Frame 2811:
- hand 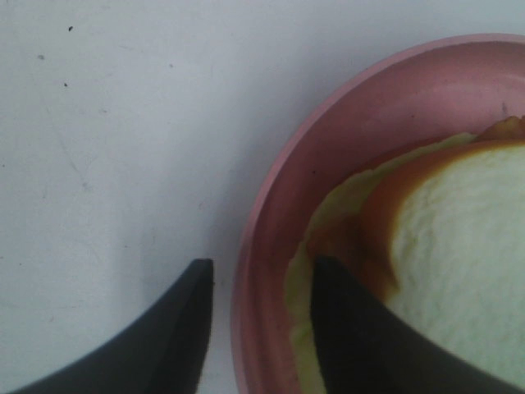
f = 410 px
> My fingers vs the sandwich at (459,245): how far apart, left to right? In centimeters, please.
Best guess: 6.5 centimetres to the right.
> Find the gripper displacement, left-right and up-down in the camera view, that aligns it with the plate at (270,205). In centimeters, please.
Roughly 0.3 centimetres to the right and 0.8 centimetres up.
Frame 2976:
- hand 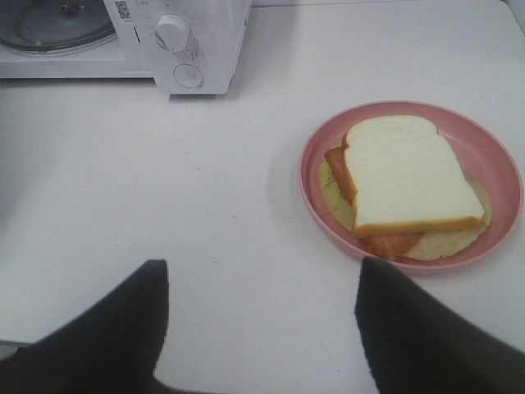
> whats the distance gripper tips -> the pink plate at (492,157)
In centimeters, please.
38.1 centimetres.
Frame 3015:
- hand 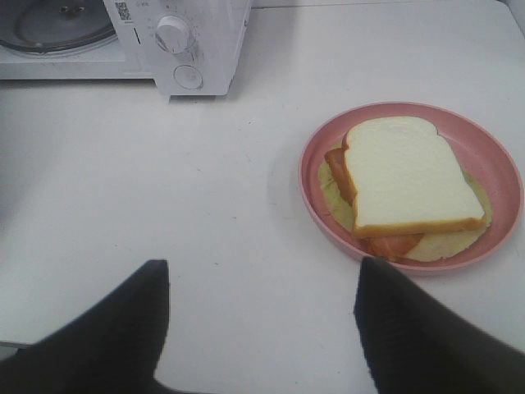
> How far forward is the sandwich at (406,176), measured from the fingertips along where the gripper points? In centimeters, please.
Estimated 25.1 centimetres.
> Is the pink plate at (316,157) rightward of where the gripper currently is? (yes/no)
Yes.
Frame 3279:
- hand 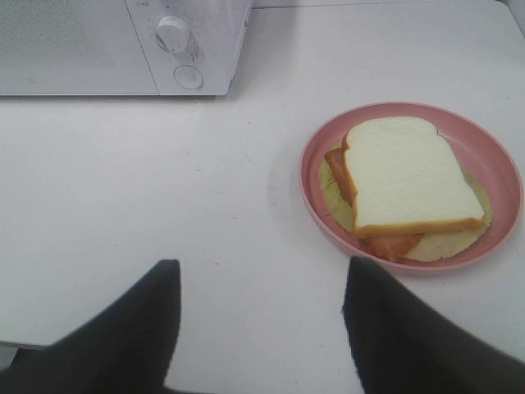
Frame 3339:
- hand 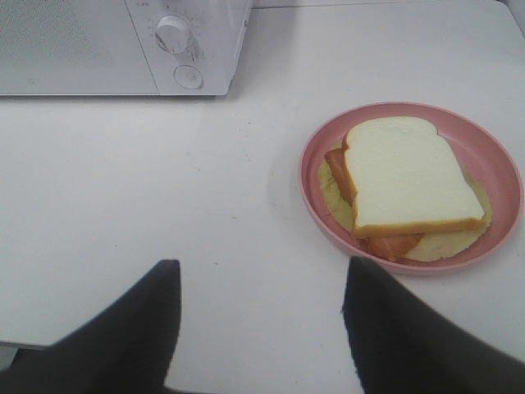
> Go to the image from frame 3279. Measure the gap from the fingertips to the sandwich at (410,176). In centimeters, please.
29.2 centimetres from the fingertips.
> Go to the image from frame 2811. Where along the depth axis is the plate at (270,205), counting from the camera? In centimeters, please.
Maybe 15.6 centimetres.
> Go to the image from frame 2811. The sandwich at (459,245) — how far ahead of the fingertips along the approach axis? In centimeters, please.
About 1.7 centimetres.
